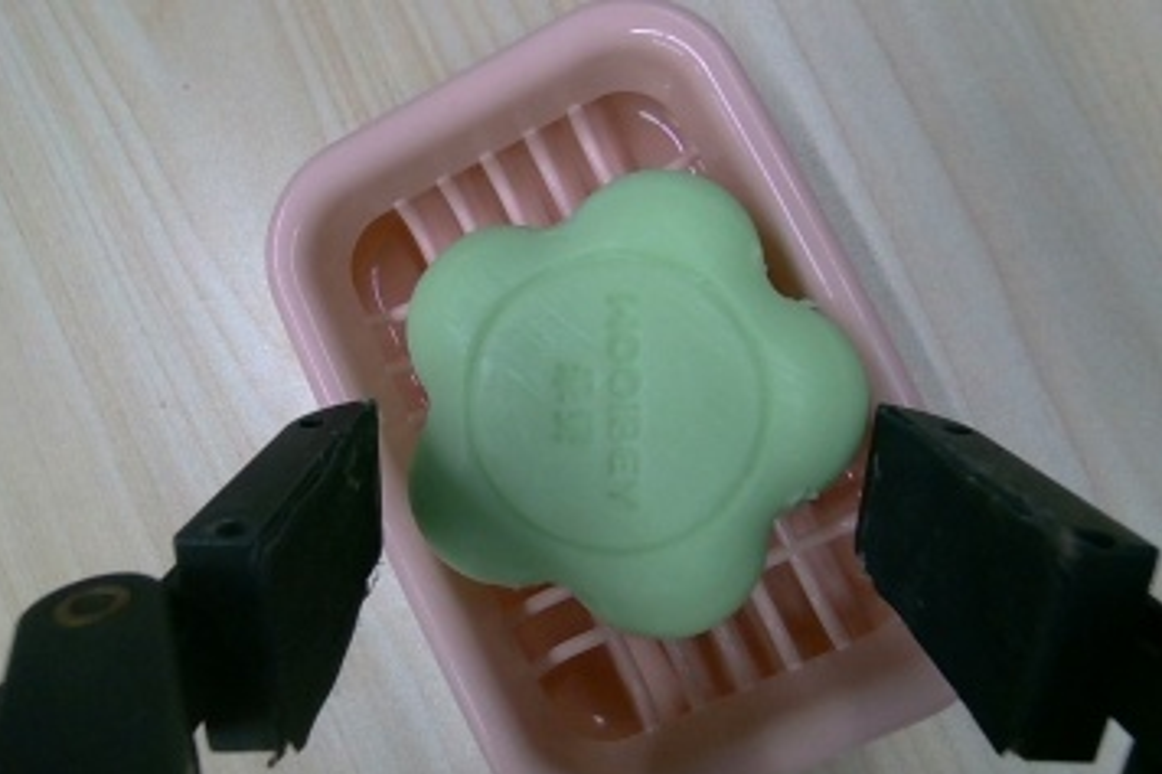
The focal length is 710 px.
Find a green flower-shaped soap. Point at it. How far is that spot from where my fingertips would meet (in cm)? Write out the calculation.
Where the fingertips would meet: at (606, 432), depth ≈ 11.2 cm
Green flower-shaped soap: at (651, 390), depth ≈ 9.0 cm
Forward = object depth - fingertip depth = 9.0 - 11.2 = -2.2 cm
Right of the fingertips ≈ 0.4 cm
Down from the fingertips ≈ -0.7 cm
Distance = √(forward² + right² + down²) = √((-2.2)² + 0.4² + (-0.7)²) = 2.3 cm
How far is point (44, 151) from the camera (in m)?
0.163
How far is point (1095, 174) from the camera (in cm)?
12.9
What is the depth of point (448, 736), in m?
0.147
